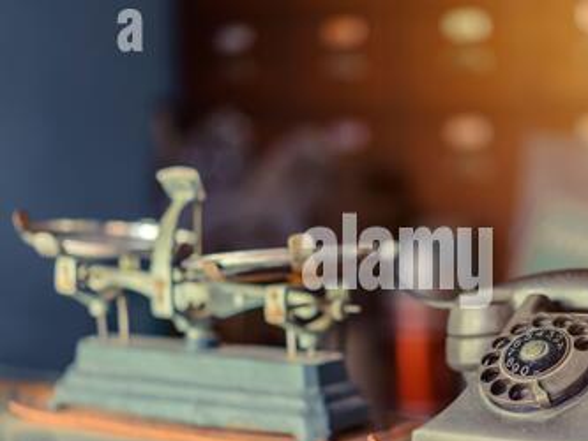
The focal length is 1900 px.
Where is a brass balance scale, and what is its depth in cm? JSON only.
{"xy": [191, 309], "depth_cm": 144.9}
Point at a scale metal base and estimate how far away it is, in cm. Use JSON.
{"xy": [214, 387], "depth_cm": 142.3}
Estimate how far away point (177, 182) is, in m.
1.45
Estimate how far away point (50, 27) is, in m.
2.14
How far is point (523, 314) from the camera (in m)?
1.31
